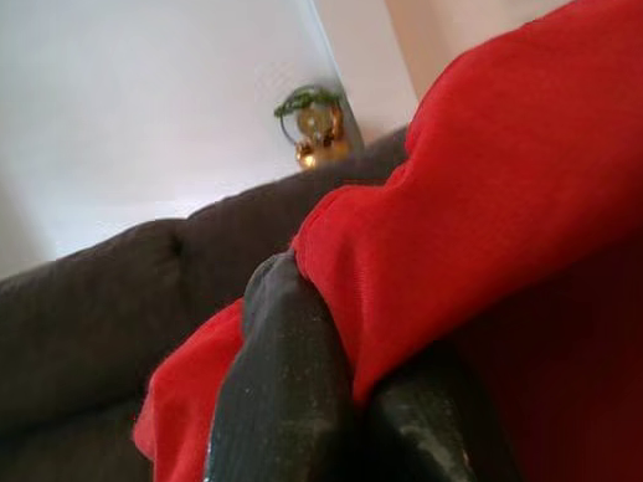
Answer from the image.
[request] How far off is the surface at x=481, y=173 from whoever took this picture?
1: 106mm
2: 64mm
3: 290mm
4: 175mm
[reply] 2
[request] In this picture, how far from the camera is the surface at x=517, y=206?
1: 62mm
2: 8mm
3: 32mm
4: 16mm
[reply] 1
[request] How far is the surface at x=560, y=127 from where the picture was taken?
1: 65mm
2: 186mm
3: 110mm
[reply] 1
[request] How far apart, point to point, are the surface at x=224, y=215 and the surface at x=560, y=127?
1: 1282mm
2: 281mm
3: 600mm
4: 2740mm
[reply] 3
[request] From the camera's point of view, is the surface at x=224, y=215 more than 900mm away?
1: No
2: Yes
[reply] 1
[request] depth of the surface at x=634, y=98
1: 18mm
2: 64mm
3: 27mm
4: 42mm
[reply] 2
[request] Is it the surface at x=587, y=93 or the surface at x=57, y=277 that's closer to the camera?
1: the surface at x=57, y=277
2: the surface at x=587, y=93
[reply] 2
